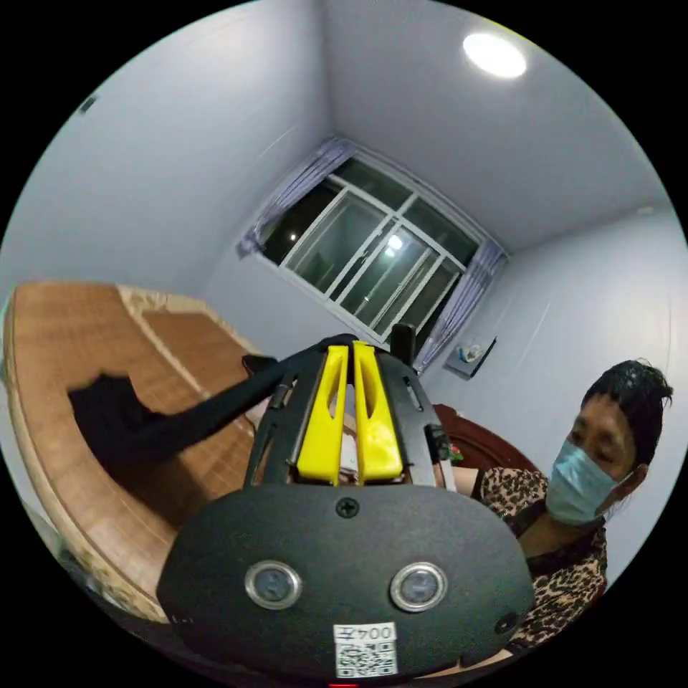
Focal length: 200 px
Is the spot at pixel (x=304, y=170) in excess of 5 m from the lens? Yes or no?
No

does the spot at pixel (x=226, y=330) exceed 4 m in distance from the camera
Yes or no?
No

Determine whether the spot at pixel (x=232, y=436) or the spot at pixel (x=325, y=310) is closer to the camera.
The spot at pixel (x=232, y=436)

